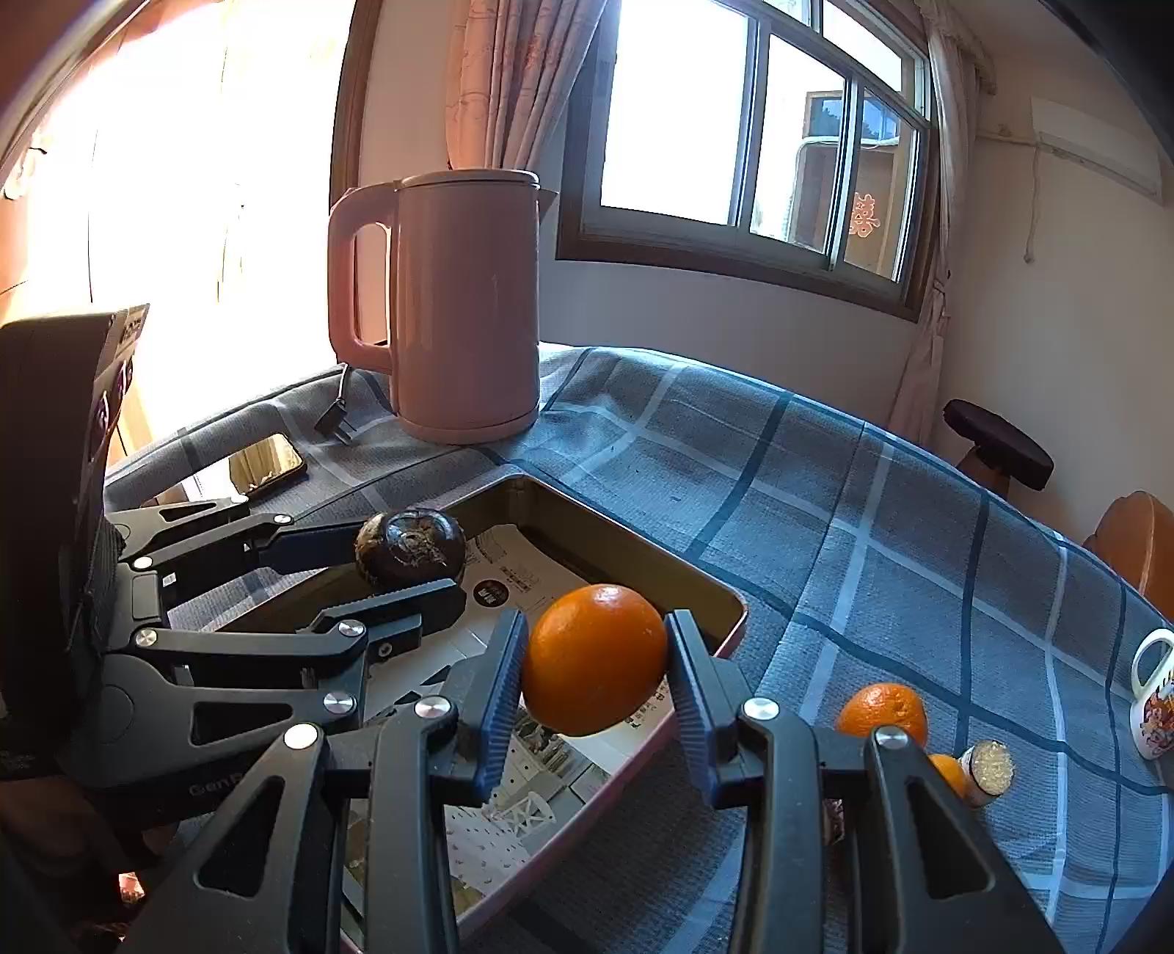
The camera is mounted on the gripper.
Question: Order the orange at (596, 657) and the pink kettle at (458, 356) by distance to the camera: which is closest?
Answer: The orange is nearer.

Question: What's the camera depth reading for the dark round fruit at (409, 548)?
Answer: The dark round fruit at (409, 548) sits about 5.8 in away.

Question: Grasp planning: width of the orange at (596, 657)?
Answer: Looks like 1.3 in.

